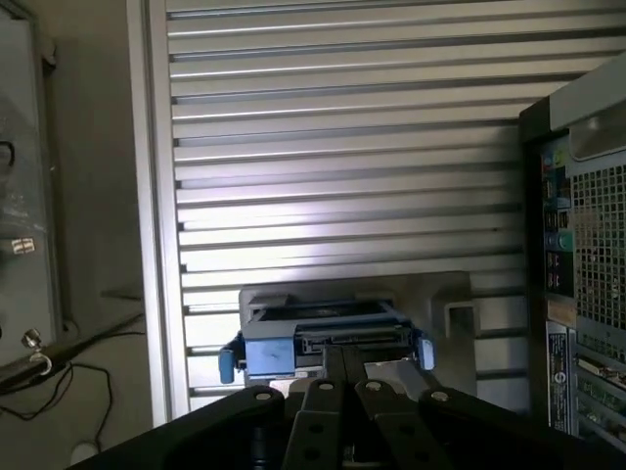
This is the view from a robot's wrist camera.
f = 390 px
the spot at pixel (x=71, y=314) distance to camera: 47.5 in
the spot at pixel (x=350, y=209) distance to camera: 14.3 in
the spot at pixel (x=331, y=454) distance to camera: 2.9 in
the spot at pixel (x=425, y=306) distance to camera: 14.2 in
